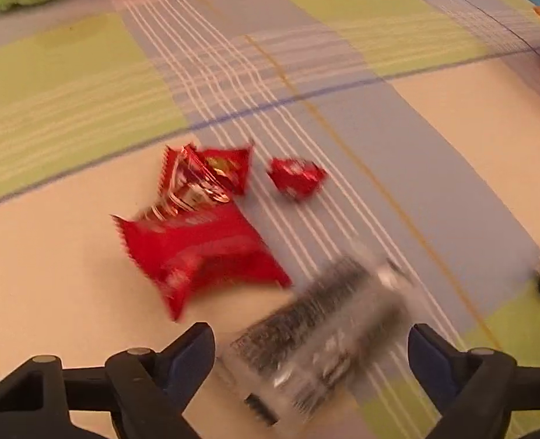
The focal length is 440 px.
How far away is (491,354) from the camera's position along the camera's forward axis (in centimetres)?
9.3

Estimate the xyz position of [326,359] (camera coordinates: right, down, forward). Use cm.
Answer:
(2.0, 5.1, 15.2)

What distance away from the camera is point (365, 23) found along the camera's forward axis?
0.356m

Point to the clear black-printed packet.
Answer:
(320, 353)

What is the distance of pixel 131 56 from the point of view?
293 mm

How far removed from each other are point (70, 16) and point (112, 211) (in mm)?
232

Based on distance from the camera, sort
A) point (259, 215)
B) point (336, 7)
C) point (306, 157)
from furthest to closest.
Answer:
1. point (336, 7)
2. point (306, 157)
3. point (259, 215)

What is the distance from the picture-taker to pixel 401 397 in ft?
0.557

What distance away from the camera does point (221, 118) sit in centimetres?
26.1

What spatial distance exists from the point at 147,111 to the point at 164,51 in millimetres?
70

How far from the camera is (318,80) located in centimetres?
29.4

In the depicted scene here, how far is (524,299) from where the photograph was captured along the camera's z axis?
203 mm

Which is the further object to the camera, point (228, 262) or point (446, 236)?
point (446, 236)

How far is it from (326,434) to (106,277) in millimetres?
119

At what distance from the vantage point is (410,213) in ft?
0.758

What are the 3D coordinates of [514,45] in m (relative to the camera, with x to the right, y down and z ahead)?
(0.253, -0.186, 0.381)

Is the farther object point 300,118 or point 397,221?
point 300,118

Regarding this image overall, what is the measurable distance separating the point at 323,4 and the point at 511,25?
231 millimetres
